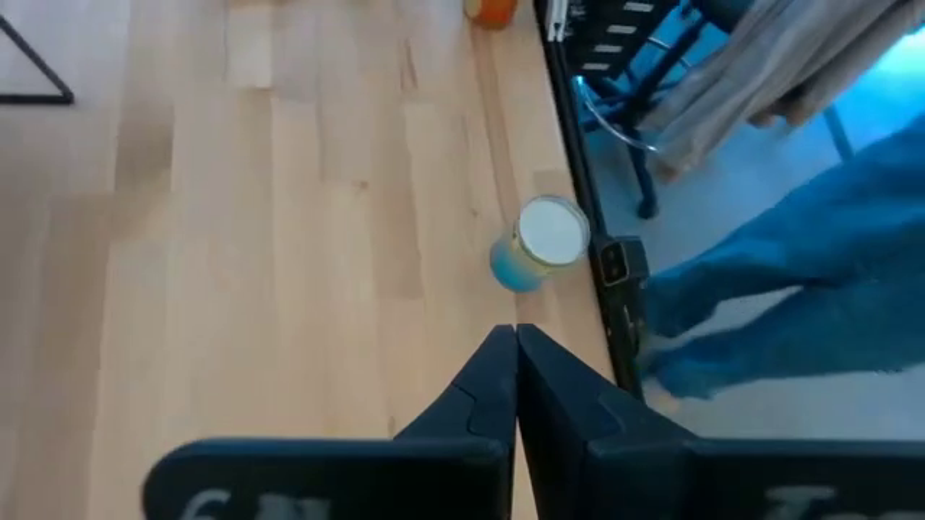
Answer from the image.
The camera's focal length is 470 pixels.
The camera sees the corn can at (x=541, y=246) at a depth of 40.9cm.
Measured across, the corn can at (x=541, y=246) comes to 5.8cm.
